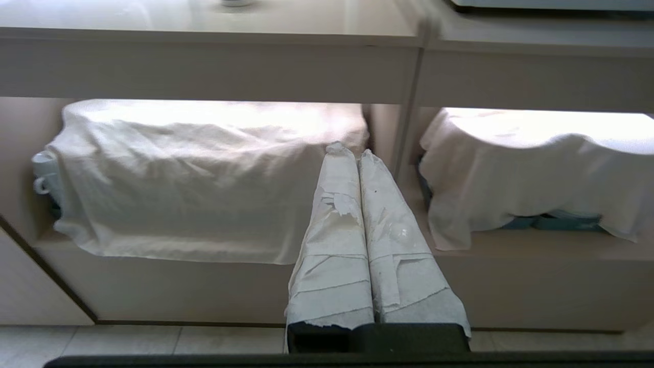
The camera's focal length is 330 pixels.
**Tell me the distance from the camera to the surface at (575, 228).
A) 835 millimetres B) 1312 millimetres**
A) 835 millimetres

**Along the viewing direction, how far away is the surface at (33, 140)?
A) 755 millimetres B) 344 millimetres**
A) 755 millimetres

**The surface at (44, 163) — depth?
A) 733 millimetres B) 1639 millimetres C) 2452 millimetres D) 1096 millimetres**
A) 733 millimetres

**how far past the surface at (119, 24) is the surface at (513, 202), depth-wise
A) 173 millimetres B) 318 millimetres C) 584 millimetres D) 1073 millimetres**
B) 318 millimetres

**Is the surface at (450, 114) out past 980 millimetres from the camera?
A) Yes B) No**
B) No

